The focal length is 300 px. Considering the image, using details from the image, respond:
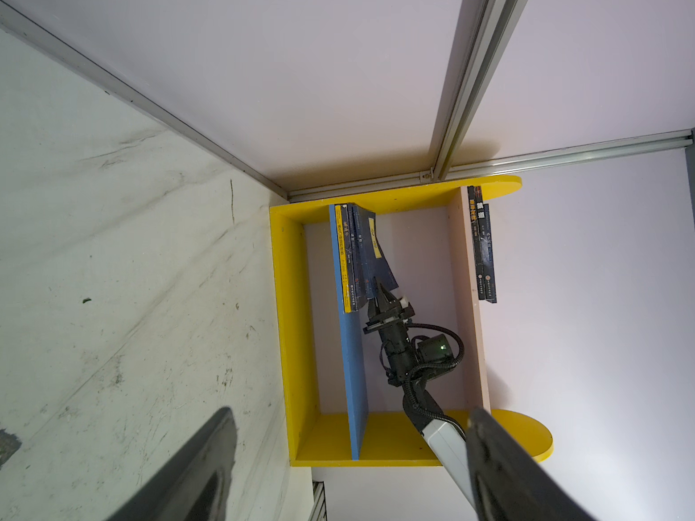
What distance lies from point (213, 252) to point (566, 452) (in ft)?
2.92

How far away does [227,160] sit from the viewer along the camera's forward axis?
53.7 centimetres

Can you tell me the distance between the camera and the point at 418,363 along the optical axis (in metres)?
0.62

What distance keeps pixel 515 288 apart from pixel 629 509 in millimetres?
529

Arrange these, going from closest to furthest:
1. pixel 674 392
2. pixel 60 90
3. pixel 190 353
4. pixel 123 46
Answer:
1. pixel 60 90
2. pixel 123 46
3. pixel 190 353
4. pixel 674 392

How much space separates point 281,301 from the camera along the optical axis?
2.144 ft

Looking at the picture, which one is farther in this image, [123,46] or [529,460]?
[123,46]

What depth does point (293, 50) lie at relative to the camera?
32.0cm

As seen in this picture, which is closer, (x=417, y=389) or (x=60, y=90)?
(x=60, y=90)

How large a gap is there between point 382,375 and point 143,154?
684 millimetres

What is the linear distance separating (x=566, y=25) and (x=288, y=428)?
0.74m

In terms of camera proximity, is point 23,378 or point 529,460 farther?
point 23,378

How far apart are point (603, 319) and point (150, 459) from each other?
2.950 ft

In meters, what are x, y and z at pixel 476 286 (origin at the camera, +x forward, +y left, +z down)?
(0.570, -0.247, 0.046)

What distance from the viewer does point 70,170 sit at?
25.8cm

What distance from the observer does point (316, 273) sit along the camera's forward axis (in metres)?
0.85

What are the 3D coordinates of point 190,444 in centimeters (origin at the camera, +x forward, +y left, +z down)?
(7.9, 4.0, 4.4)

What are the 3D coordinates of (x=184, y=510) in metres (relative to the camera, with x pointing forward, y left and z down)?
(0.069, 0.036, 0.052)

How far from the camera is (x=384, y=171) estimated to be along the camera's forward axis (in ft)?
2.42

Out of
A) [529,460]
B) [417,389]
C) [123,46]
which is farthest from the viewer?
[417,389]

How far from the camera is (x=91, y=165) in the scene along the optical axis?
0.904 ft

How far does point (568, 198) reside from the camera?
0.72 meters

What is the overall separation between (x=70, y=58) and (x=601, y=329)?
1011 mm
